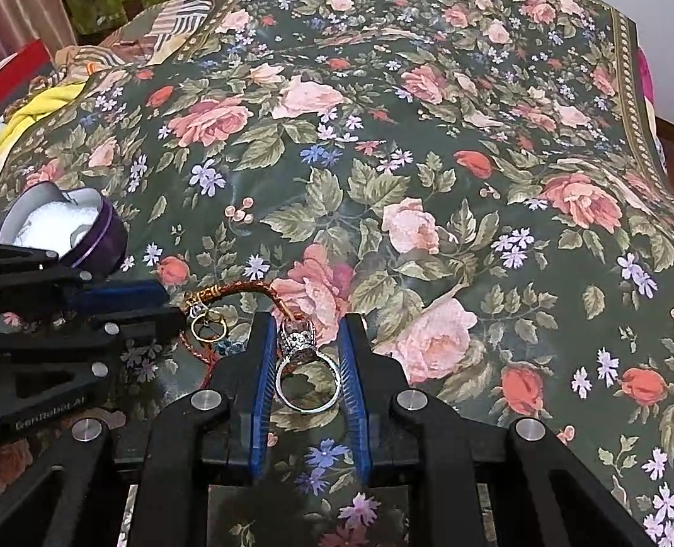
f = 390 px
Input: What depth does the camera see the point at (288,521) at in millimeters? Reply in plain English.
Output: Maybe 115 millimeters.
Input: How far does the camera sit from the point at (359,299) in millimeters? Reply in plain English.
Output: It's roughly 192 millimeters from the lens.
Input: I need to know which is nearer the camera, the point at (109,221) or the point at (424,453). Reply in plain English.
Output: The point at (424,453).
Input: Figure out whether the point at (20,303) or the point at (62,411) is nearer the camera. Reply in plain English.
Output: The nearer one is the point at (62,411).
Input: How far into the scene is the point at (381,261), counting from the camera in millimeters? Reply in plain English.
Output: Estimated at 197 millimeters.
